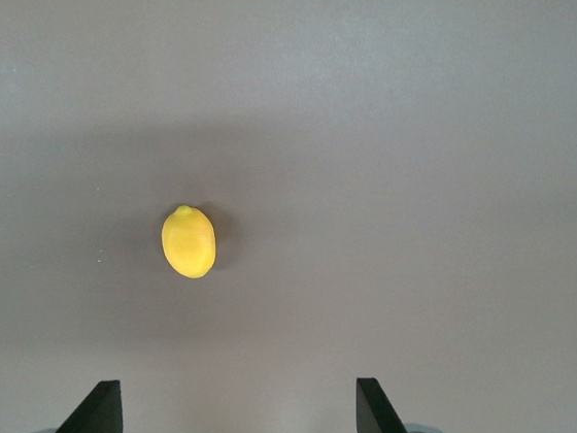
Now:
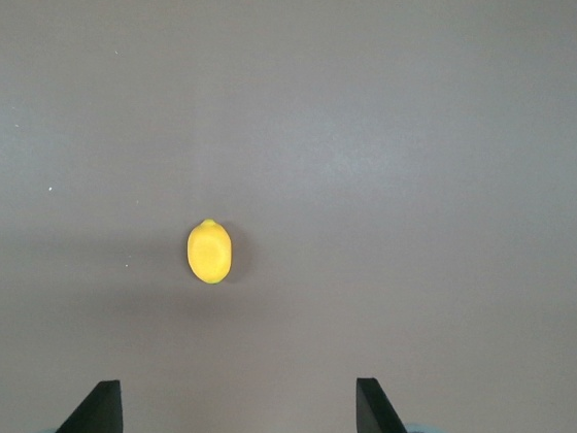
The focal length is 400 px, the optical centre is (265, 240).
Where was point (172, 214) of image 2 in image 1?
[141, 200]
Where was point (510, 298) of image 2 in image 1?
[539, 263]
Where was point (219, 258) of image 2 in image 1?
[201, 252]
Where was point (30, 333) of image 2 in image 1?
[10, 337]
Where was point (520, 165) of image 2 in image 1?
[565, 105]
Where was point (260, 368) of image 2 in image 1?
[260, 354]
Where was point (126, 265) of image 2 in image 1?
[98, 260]
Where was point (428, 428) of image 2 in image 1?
[442, 397]
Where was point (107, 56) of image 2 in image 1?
[22, 3]
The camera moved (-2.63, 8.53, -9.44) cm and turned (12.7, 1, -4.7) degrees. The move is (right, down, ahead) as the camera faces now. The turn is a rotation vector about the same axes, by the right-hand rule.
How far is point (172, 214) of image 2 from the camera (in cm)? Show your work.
Same point in image 1: (141, 200)
Lens distortion: small
With the camera's turn undone = (141, 200) rotated by (-12.7, -1, 4.7) degrees = (133, 279)
Shift in y = 279 - 214 = 65 px
Pixels from centre = 279 - 240 = 39 px
Depth = (focal length * move down - pixels from centre * move ahead) / shift = (400 * 8.53 - 39 * (-9.44)) / 65 = (3412 - (-368.16)) / 65 = 3780.16 / 65 = 58.2 cm
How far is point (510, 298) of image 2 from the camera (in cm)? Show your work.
Same point in image 1: (539, 263)
Lens distortion: small
With the camera's turn undone = (539, 263) rotated by (-12.7, -1, 4.7) degrees = (534, 377)
Shift in y = 377 - 298 = 79 px
Pixels from centre = 377 - 240 = 137 px
Depth = (focal length * move down - pixels from centre * move ahead) / shift = (400 * 8.53 - 137 * (-9.44)) / 79 = (3412 - (-1293.28)) / 79 = 4705.28 / 79 = 59.6 cm
